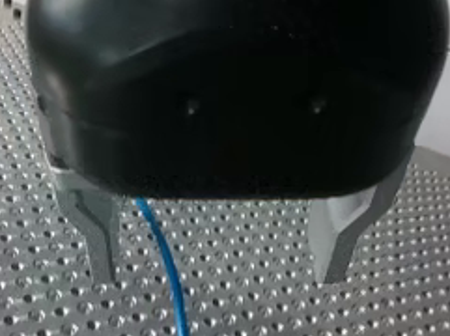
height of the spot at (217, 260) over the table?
0 millimetres

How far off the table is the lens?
234 millimetres

